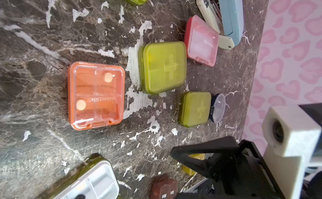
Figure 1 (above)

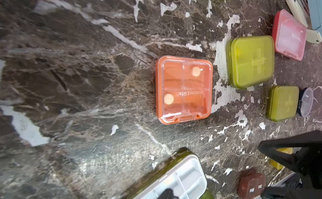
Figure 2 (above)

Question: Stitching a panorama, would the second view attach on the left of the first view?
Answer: Yes

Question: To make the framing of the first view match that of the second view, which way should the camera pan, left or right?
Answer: Left

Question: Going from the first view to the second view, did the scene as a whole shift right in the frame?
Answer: Yes

